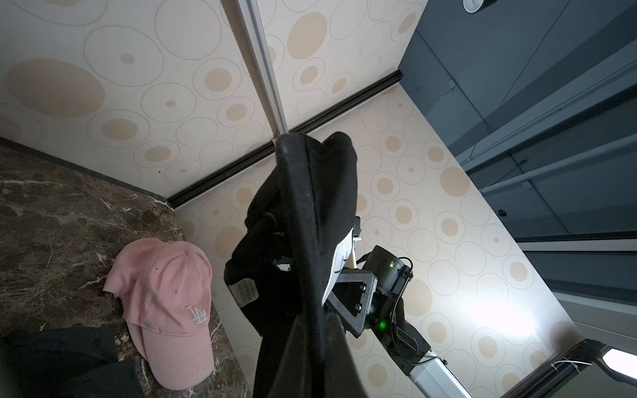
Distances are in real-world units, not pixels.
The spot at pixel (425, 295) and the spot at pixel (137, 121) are 88.7cm apart.
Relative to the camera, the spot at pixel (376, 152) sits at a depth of 81.9cm.
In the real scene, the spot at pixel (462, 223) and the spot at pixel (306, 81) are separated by 67.0cm, point to point.
